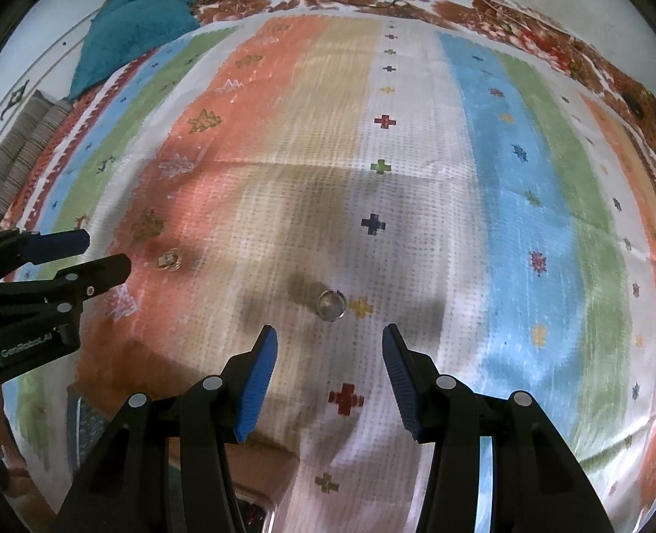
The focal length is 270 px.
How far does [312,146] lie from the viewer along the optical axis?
0.687 ft

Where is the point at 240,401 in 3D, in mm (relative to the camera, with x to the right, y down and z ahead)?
(-28, 42, 72)

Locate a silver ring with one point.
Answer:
(331,305)

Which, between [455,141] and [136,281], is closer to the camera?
[136,281]

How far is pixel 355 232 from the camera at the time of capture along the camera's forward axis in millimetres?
177

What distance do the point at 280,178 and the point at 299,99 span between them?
0.11 metres

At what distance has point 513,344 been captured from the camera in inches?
5.65

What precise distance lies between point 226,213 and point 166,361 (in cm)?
11.9

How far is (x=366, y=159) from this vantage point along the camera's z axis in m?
0.20

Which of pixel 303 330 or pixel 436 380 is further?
pixel 303 330

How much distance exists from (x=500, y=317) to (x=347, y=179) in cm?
14.8

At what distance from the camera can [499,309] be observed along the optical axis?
15.2 cm

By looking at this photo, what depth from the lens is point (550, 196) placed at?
0.591 ft

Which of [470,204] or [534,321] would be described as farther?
[470,204]

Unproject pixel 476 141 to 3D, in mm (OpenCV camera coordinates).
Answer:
(139, -119, 202)

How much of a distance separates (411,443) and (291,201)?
0.18 meters

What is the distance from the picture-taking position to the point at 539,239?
0.17 m

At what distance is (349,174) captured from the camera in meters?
0.20
